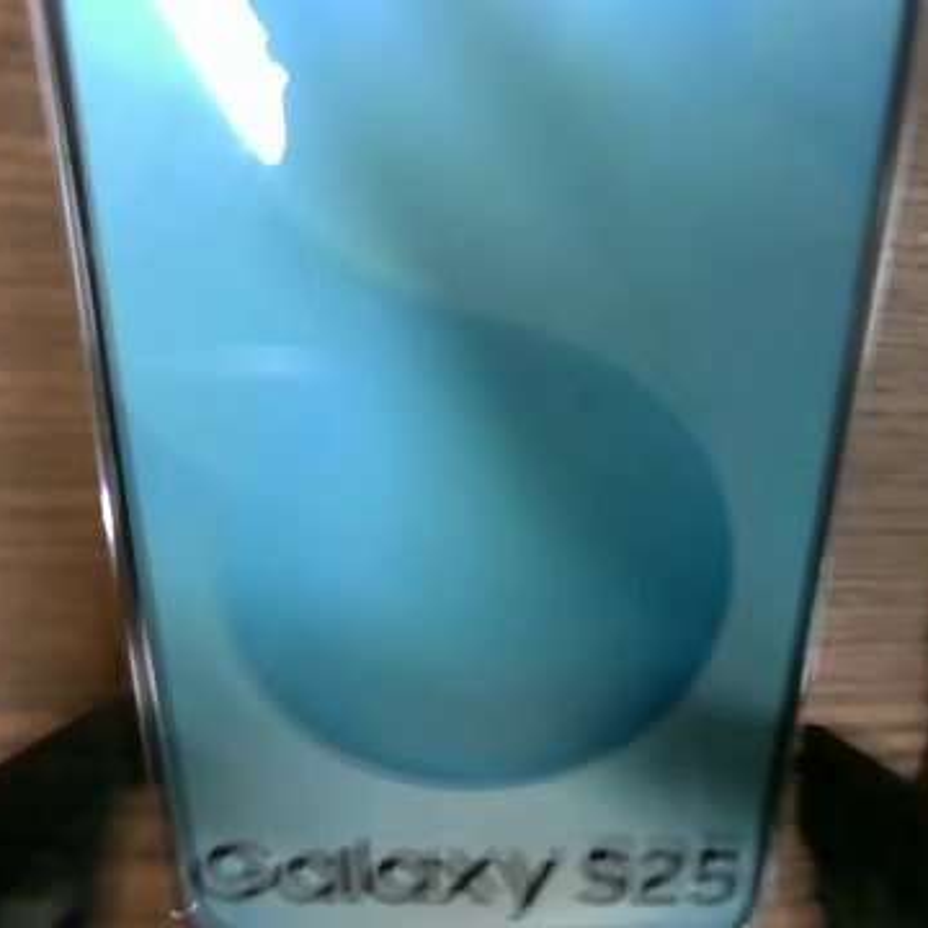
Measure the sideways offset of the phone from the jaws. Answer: Right 0.002 meters.
